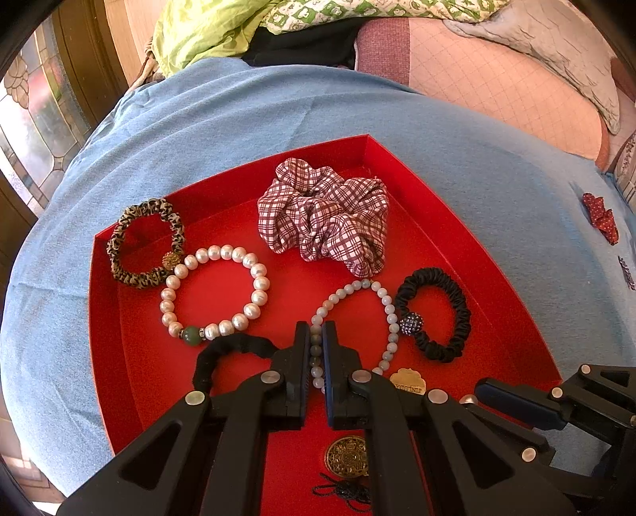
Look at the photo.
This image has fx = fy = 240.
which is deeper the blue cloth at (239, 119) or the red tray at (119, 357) The blue cloth is the more distant one.
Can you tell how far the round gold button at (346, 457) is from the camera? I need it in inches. Looks like 3.6 in.
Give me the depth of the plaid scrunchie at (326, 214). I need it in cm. Roughly 13.2 cm.
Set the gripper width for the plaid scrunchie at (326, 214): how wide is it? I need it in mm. Somewhere near 83 mm.
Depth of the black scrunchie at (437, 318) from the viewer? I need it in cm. 13.5 cm from the camera.
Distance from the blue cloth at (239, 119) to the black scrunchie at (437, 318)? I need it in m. I get 0.292 m.
